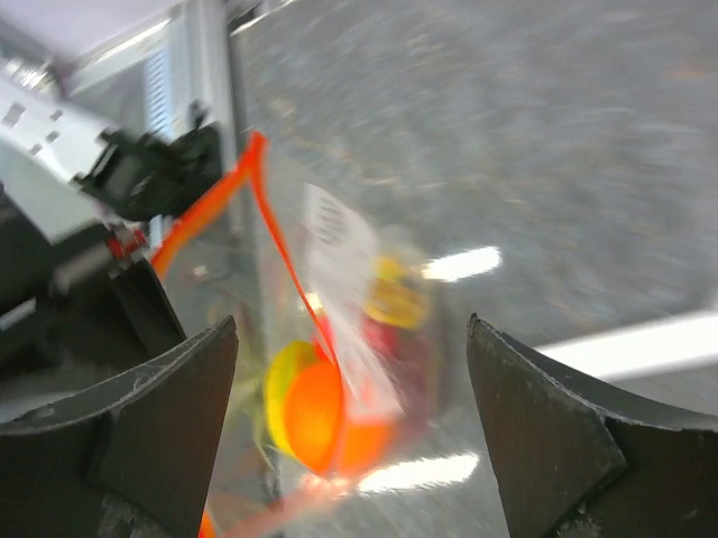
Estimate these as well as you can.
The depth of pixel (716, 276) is 33.6 cm.
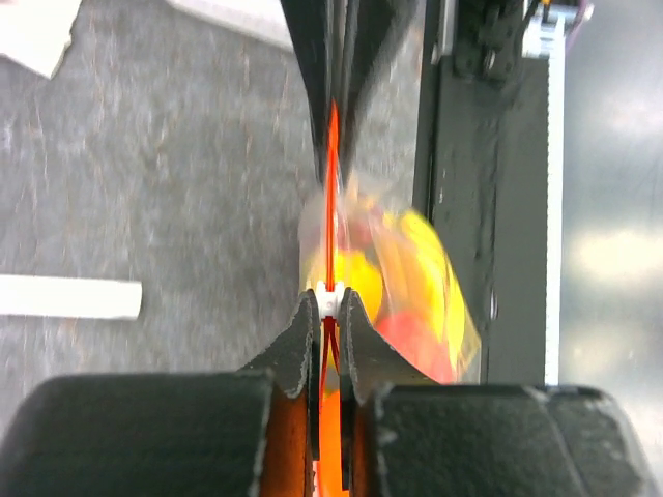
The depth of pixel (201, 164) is 39.6 cm.
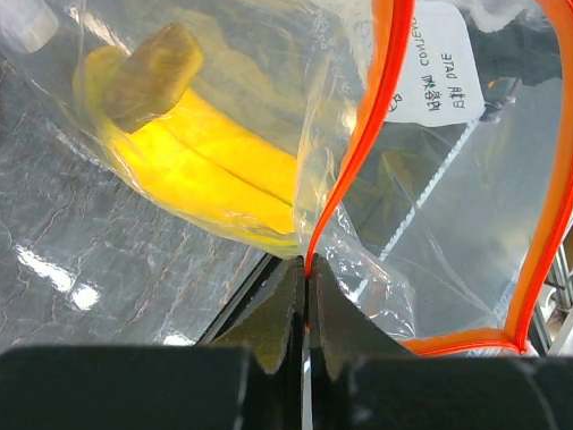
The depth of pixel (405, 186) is 50.8 cm.
